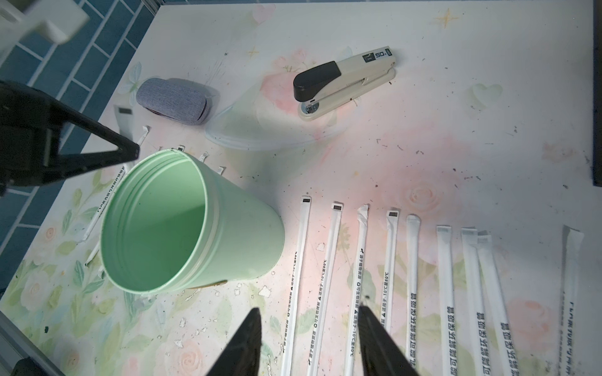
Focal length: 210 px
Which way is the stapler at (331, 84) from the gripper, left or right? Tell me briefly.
From what I can see, right.

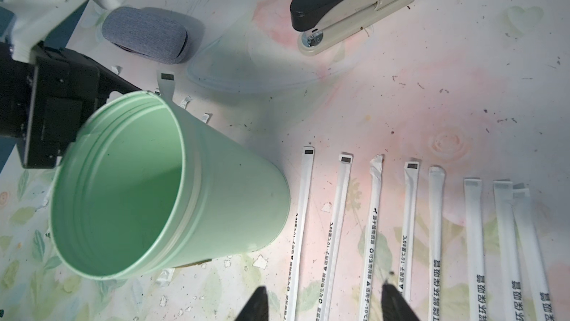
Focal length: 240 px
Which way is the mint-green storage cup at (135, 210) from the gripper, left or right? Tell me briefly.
From what I can see, left.

